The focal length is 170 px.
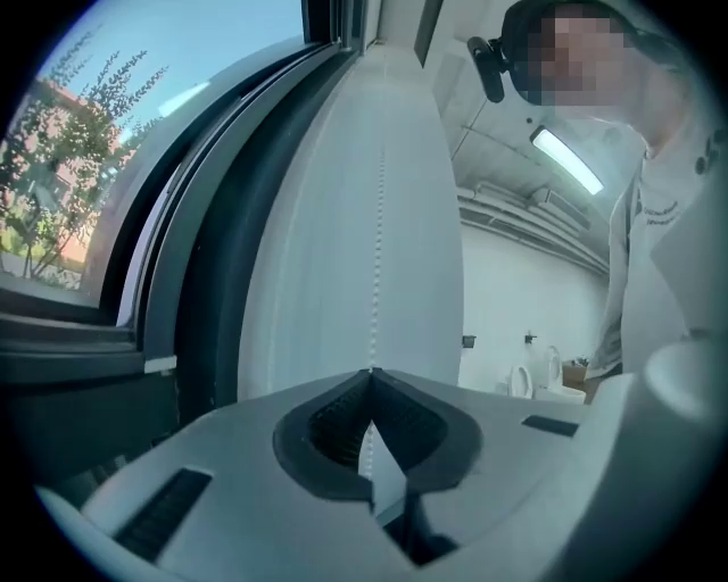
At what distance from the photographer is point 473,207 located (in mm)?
1618

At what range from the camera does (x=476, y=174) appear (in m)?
1.523

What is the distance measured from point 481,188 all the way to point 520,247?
1185 millimetres

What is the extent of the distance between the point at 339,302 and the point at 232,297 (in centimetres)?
10.2

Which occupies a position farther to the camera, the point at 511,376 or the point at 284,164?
the point at 511,376

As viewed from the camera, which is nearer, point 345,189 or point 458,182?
point 345,189

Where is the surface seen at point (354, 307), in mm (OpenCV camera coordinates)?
(-12, 18, 172)

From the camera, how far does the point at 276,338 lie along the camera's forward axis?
156 mm

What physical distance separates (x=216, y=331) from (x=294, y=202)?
0.160 meters

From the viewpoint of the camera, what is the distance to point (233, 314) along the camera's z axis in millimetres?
135

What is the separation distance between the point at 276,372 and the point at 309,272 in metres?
0.107

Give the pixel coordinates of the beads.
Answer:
(377, 262)

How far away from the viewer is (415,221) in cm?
18.4

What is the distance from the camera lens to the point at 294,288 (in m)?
0.166

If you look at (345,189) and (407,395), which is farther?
(345,189)

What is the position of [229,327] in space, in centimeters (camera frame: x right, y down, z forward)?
(-12.4, 3.5, 13.0)

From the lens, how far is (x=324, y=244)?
17.6 cm

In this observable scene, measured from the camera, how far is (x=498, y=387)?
61.82 inches
